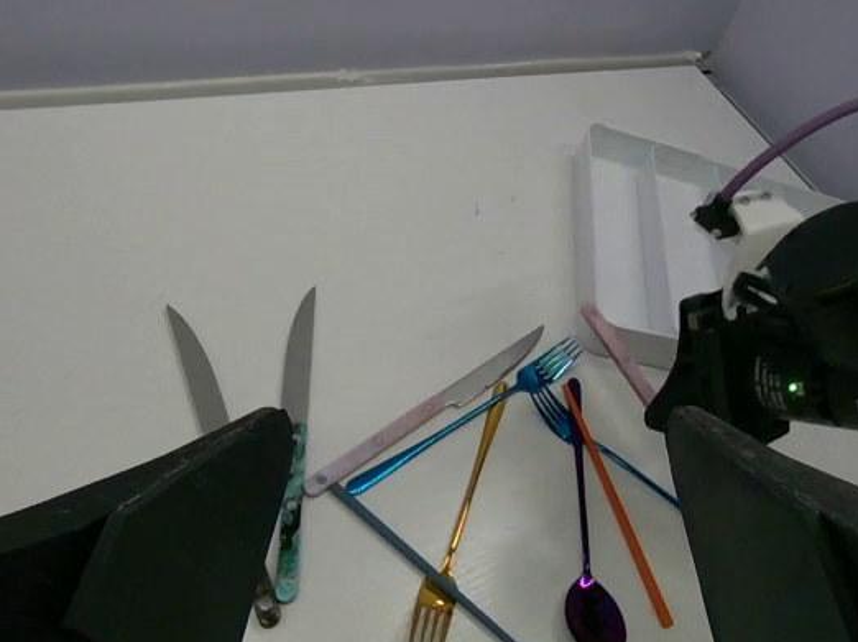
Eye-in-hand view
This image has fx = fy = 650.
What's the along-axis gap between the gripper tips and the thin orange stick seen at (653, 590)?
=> 64 millimeters
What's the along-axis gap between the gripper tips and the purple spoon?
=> 45 millimeters
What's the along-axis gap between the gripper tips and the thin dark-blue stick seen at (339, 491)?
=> 105 millimeters
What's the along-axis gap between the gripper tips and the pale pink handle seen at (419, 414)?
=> 169 millimeters
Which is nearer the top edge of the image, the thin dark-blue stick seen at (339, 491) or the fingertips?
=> the fingertips
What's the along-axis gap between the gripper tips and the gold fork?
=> 40 millimeters
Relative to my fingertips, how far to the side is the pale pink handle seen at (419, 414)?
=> 52 millimeters left
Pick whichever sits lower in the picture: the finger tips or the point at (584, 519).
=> the point at (584, 519)
